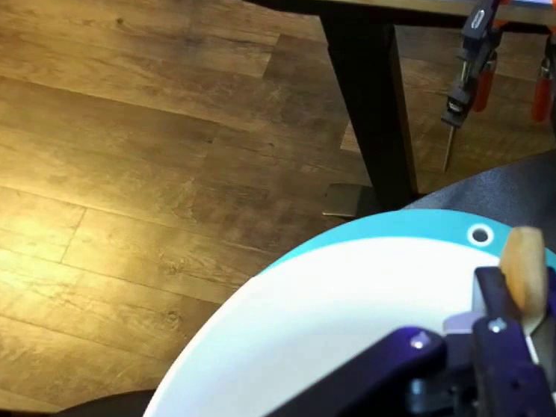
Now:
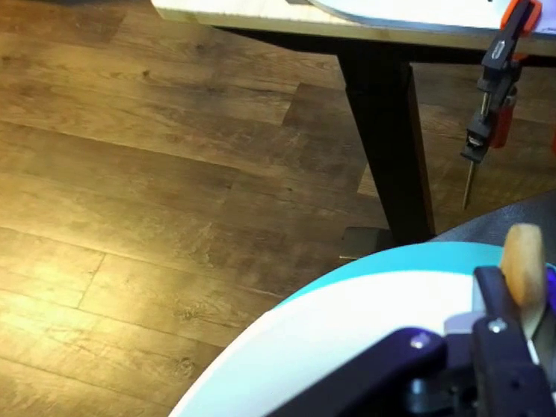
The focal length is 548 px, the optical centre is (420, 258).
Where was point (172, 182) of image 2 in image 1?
[151, 136]
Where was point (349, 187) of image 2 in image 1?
[331, 143]
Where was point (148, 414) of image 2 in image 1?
[136, 366]
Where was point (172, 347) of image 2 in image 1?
[157, 301]
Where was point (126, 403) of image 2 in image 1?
[114, 355]
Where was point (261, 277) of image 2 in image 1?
[244, 233]
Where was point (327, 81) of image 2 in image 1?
[308, 33]
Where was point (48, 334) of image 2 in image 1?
[32, 288]
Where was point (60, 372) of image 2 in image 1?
[46, 325]
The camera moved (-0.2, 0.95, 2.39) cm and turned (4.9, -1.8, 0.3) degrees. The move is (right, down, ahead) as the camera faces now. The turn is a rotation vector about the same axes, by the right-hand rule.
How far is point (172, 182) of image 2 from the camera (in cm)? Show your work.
Same point in image 1: (151, 136)
Lens distortion: small
Without the rotation = (151, 136) rotated by (-4.9, 1.8, -0.3) degrees = (175, 187)
Disparity in y = 187 - 182 = 5 px, too small to triangulate
Depth by eye ≈ 141.9 cm
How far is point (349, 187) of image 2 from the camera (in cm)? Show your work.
Same point in image 1: (331, 143)
Lens distortion: small
Without the rotation = (331, 143) rotated by (-4.9, 1.8, -0.3) degrees = (349, 192)
Disparity in y = 192 - 187 = 5 px, too small to triangulate
Depth by eye ≈ 137.3 cm
